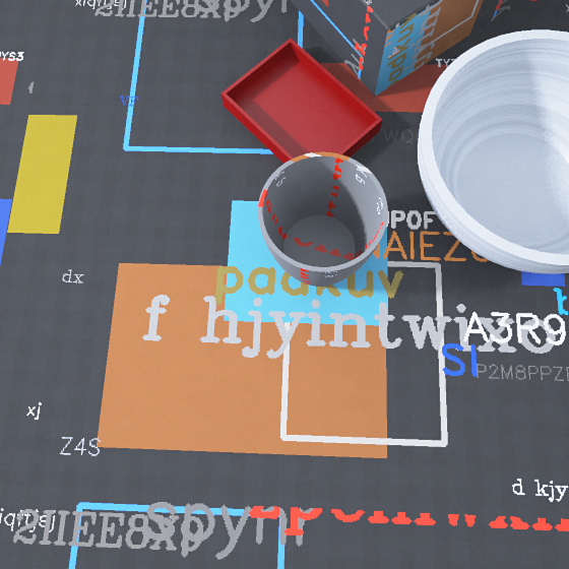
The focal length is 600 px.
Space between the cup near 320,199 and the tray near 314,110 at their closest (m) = 0.013
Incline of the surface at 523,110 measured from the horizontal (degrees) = 48
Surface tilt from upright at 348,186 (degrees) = 8
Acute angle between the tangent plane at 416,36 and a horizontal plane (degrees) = 90
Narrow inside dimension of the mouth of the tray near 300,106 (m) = 0.045
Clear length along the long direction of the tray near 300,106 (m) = 0.063
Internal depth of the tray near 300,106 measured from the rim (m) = 0.009
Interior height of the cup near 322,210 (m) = 0.044
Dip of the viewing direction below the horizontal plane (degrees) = 73
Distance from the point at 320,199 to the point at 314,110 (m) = 0.060
